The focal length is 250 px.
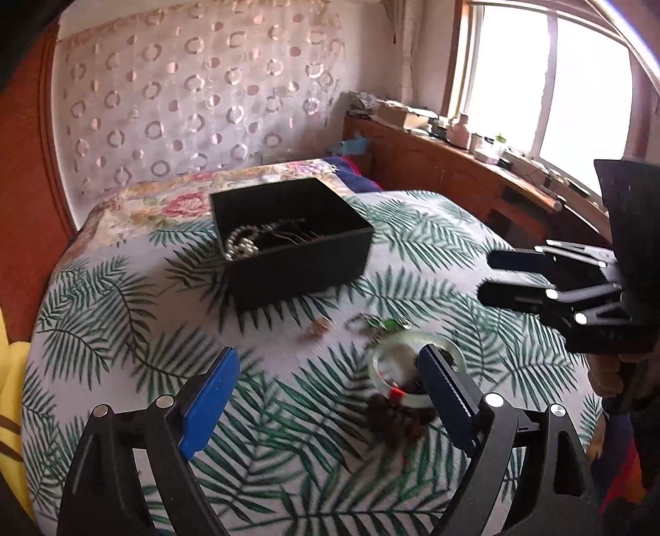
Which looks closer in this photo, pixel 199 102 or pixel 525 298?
pixel 525 298

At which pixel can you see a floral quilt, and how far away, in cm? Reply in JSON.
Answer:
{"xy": [173, 202], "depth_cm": 92.4}

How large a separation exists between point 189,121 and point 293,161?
3.083ft

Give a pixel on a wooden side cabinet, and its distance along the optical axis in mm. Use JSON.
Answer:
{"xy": [446, 161], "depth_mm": 1244}

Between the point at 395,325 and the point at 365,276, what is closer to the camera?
the point at 395,325

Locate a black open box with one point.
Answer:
(297, 239)

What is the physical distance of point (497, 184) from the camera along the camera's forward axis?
1011 millimetres

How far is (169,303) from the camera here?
19.7cm

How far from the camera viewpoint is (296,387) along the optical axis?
0.526ft

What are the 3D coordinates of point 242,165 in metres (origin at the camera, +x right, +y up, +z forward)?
(-0.704, 0.931, 1.823)

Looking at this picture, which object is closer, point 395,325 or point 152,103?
point 395,325

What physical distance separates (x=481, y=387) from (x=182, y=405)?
203 mm

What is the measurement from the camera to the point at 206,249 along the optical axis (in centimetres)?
25.8

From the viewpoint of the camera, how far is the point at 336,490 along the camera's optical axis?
11.1 centimetres

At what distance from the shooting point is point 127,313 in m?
0.18

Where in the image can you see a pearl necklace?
(241, 243)

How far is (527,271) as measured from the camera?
16.1 centimetres

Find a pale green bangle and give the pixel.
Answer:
[417,371]

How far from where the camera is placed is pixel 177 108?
49.19 inches

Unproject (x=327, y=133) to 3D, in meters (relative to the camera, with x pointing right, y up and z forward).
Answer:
(-0.017, 1.267, 1.921)

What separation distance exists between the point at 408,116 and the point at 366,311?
1704 mm

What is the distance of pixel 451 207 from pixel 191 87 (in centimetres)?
188.7
